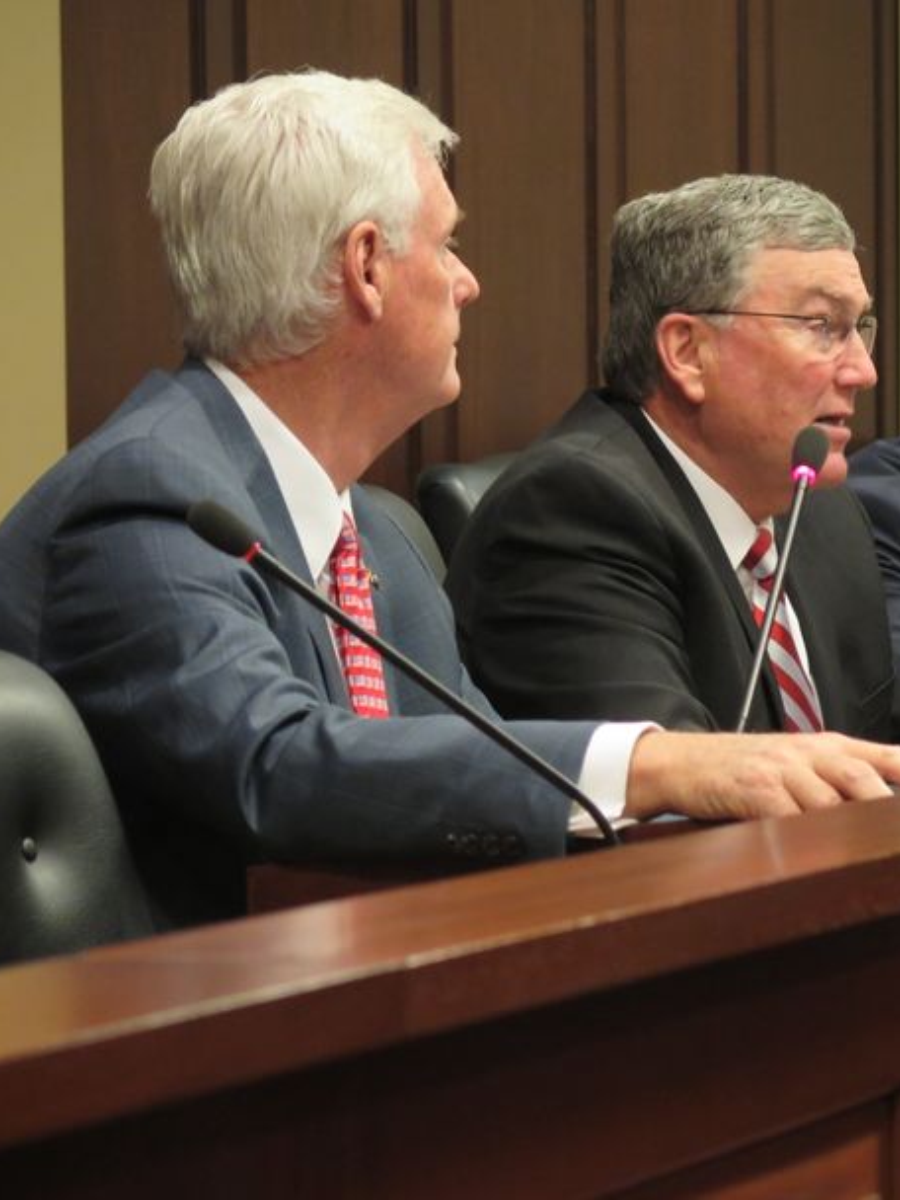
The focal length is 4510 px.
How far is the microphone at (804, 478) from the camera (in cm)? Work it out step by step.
Edges: (808, 425), (746, 729)
Real size parallel to the image plane ≈ 34.0 cm
Apparent size = √((808 − 746)² + (729 − 425)²) = 310 px
Distance from the camera = focal length × real size ÷ apparent size = 4510 × 34.0 ÷ 310 = 494.6 cm
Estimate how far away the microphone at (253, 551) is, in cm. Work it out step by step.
Edges: (192, 507), (610, 821)
Real size parallel to the image plane ≈ 39.3 cm
Apparent size = √((610 − 192)² + (821 − 507)²) = 523 px
Distance from the camera = focal length × real size ÷ apparent size = 4510 × 39.3 ÷ 523 = 338.9 cm
